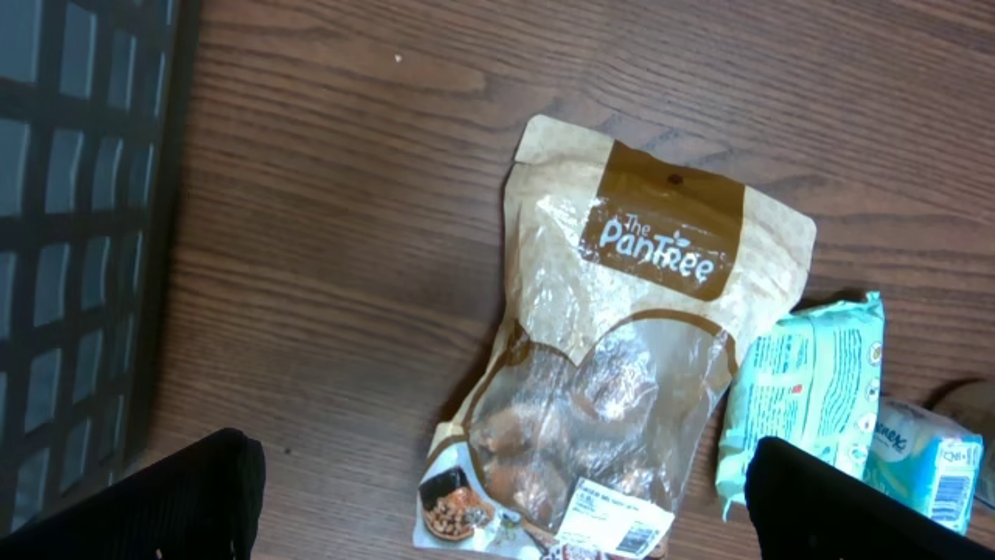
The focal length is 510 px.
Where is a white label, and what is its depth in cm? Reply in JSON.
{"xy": [616, 523], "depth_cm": 24.8}
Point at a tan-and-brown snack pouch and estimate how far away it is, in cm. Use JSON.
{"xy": [658, 257], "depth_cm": 23.2}
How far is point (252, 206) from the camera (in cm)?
25.4
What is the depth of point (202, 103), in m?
0.245
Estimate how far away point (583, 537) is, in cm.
25.2
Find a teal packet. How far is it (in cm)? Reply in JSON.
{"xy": [806, 383], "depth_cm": 25.4}
